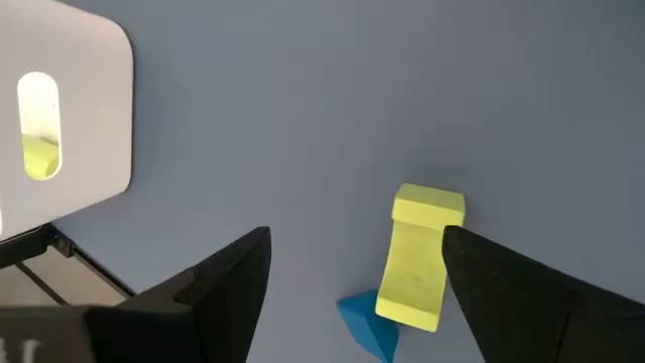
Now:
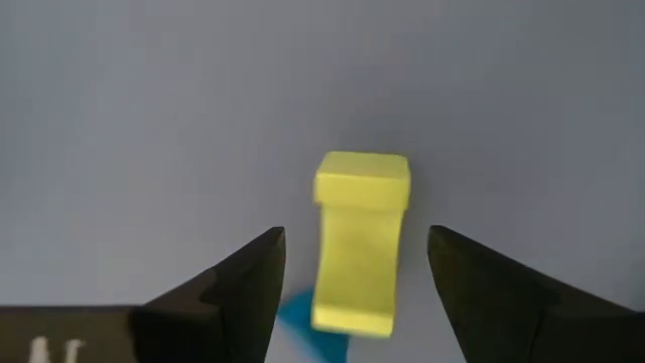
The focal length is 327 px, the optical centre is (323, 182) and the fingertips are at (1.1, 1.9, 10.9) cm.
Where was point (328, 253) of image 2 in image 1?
[392, 258]
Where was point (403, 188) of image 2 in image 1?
[457, 216]
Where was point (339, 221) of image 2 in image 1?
[405, 235]
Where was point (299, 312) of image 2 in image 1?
[366, 304]
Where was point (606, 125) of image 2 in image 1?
out of view
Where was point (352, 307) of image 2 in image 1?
[406, 303]
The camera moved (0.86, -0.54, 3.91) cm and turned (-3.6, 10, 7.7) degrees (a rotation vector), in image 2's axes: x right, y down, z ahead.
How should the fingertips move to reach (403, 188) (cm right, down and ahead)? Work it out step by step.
In image 1: (457, 216)
Lens distortion: small
With the camera's turn undone = (457, 216) rotated by (3.6, -10, -7.7) degrees = (396, 181)
Parallax in x = 396 - 403 = -7 px, too small to triangulate
Depth ≈ 11.1 cm
Right of the camera = (x - centre x) × depth / focal length = (403 - 323) × 11.1 / 327 = 2.7 cm
Down from the camera = (y - centre y) × depth / focal length = (188 - 182) × 11.1 / 327 = 0.2 cm
From the fingertips = (right, down, depth) - fingertips = (2.7, 0.2, 11.1) - (1.1, 1.9, 10.9) = (1.6, -1.7, 0.2) cm
Between the fingers? maybe
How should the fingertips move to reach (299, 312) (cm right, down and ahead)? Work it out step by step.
In image 1: (366, 304)
Lens distortion: small
With the camera's turn undone = (366, 304) rotated by (3.6, -10, -7.7) degrees = (323, 277)
Parallax in y = 277 - 312 = -35 px
Pixels from centre = 277 - 182 = 95 px
Depth = (focal length × move down - pixels from centre × move ahead) / parallax = (327 × (-0.54) - 95 × 3.91) / (-35) = (-176.58 - 371.45) / (-35) = -548.03 / (-35) = 15.7 cm
Right of the camera = (x - centre x) × depth / focal length = (299 - 323) × 15.7 / 327 = -1.2 cm
Down from the camera = (y - centre y) × depth / focal length = (312 - 182) × 15.7 / 327 = 6.2 cm
From the fingertips = (right, down, depth) - fingertips = (-1.2, 6.2, 15.7) - (1.1, 1.9, 10.9) = (-2.3, 4.3, 4.8) cm
Between the fingers? no
